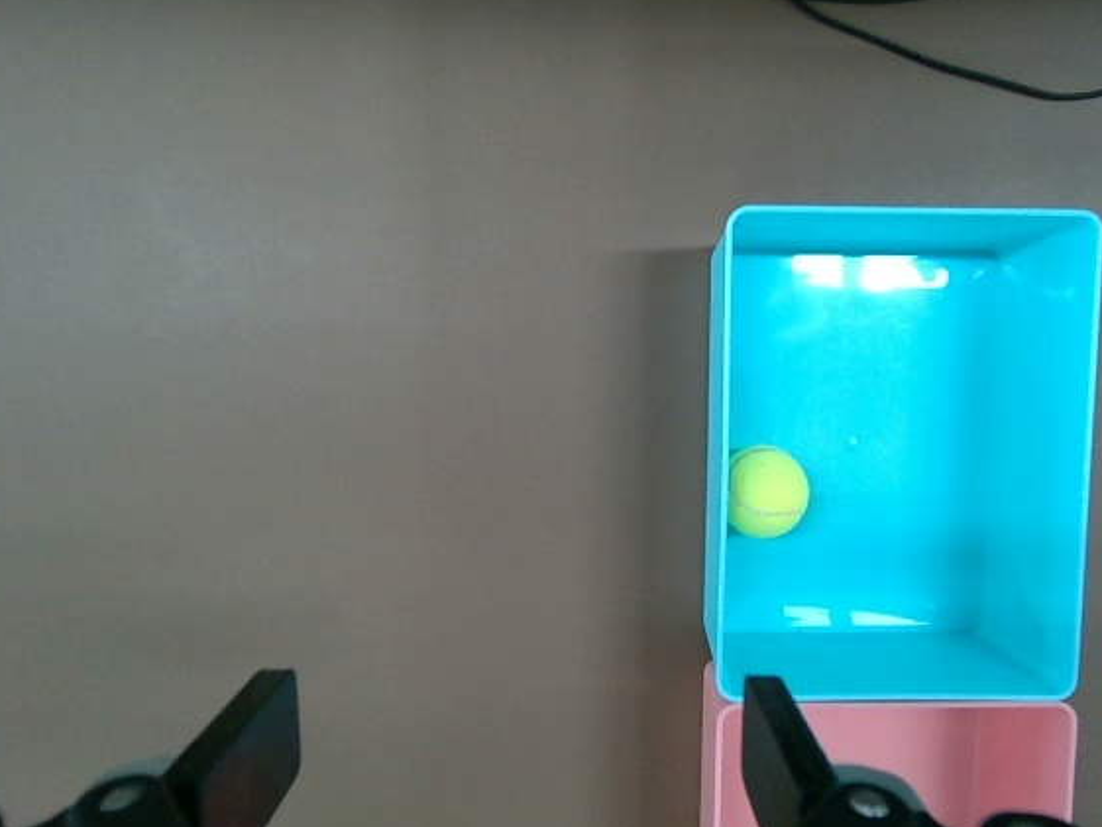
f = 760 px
Side to side, the width of the tennis ball at x=771, y=492 is about 2.2 in.
In camera coordinates, the tennis ball at x=771, y=492 has a depth of 20.6 in.
The z-distance from the camera to the blue bin at x=906, y=348 is 22.9 in.
